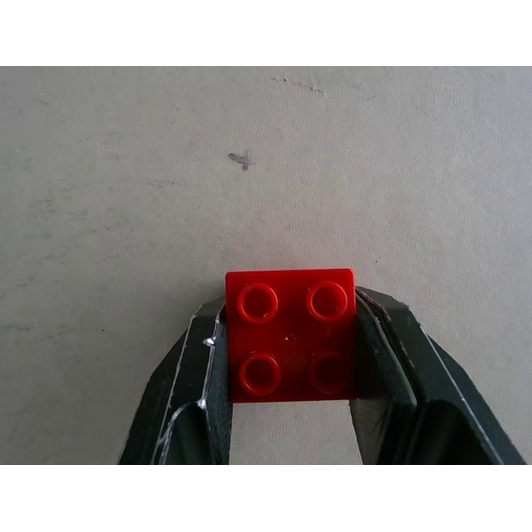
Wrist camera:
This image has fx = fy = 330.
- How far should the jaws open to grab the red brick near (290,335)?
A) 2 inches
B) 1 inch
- B)
